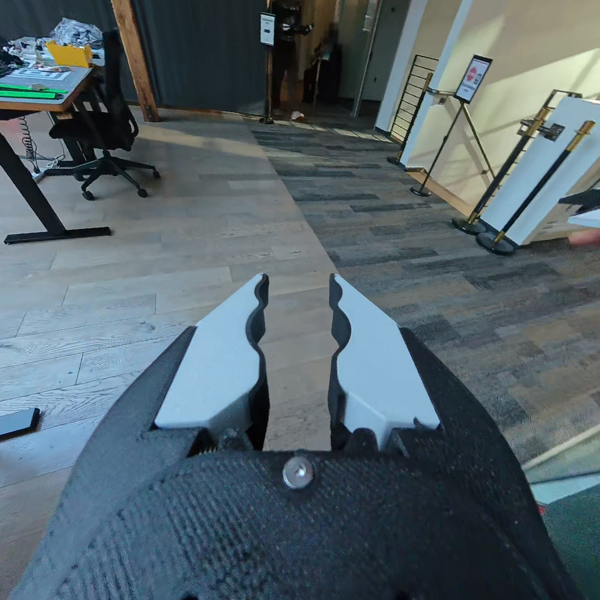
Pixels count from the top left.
Question: What's the depth to pixel (8, 462)?
A. 0.910 metres
B. 0.422 metres
C. 0.620 metres
D. 0.287 metres
Answer: A. 0.910 metres

Question: Camera distance of pixel (515, 487)?
A. 0.034 metres
B. 0.079 metres
C. 0.121 metres
D. 0.052 metres
Answer: D. 0.052 metres

Question: Where along the depth axis is pixel (168, 246), counting from the camera?
A. 0.928 metres
B. 0.472 metres
C. 3.589 metres
D. 1.825 metres
Answer: D. 1.825 metres

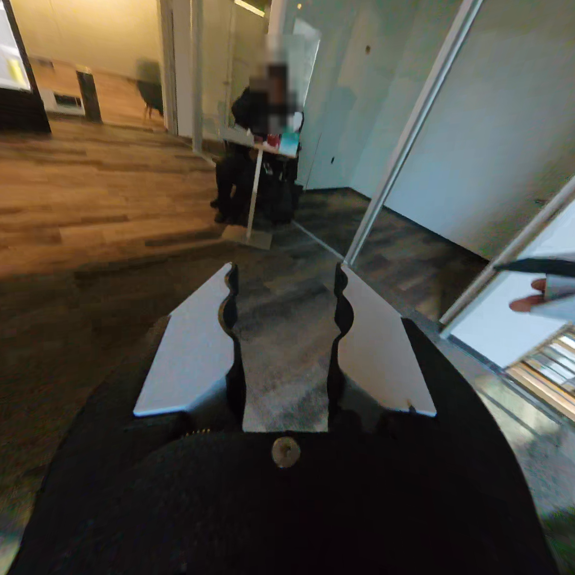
Question: What's the depth to pixel (116, 199)?
A. 2.210 metres
B. 1.257 metres
C. 0.715 metres
Answer: A. 2.210 metres

Question: Camera distance of pixel (222, 367)?
A. 0.073 metres
B. 0.118 metres
Answer: A. 0.073 metres

Question: Where along the depth axis is pixel (320, 90), counting from the camera?
A. 2.724 metres
B. 5.724 metres
C. 12.028 metres
D. 25.277 metres
Answer: A. 2.724 metres

